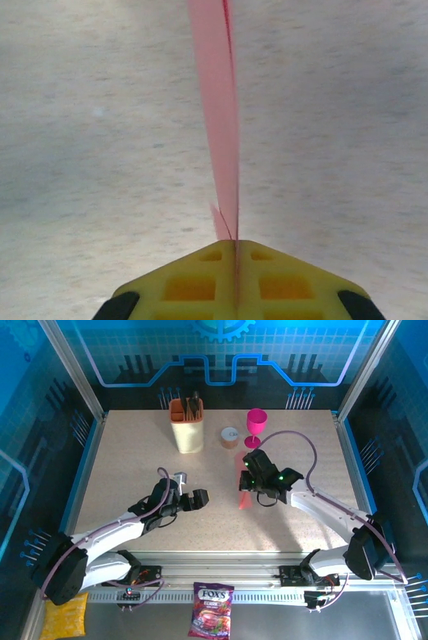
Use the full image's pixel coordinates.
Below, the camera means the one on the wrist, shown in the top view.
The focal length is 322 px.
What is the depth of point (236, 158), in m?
0.262
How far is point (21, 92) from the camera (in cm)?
33.2
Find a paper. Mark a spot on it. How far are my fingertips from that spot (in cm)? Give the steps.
Where the fingertips would meet: at (237, 257), depth ≈ 9.3 cm
Paper: at (216, 61), depth ≈ 27.9 cm
Ahead = object depth − fingertip depth = 27.9 − 9.3 = 18.6 cm
Right of the fingertips ≈ -1.6 cm
Down from the fingertips ≈ -10.1 cm
Distance = √(ahead² + right² + down²) = √(18.6² + (-1.6)² + (-10.1)²) = 21.2 cm
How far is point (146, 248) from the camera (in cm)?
26.4
